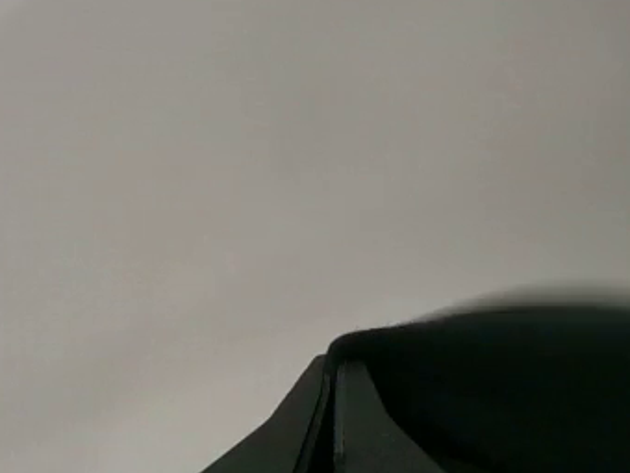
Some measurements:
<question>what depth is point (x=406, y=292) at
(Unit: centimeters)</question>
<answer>approx. 55.3 cm</answer>
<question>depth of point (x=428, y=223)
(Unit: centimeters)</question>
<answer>approx. 50.7 cm</answer>
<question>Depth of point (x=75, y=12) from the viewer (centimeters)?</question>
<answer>approx. 44.1 cm</answer>
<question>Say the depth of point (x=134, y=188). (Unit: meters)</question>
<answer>approx. 0.520 m</answer>
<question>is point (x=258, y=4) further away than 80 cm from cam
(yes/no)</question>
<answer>no</answer>
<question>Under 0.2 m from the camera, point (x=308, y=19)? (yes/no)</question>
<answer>no</answer>
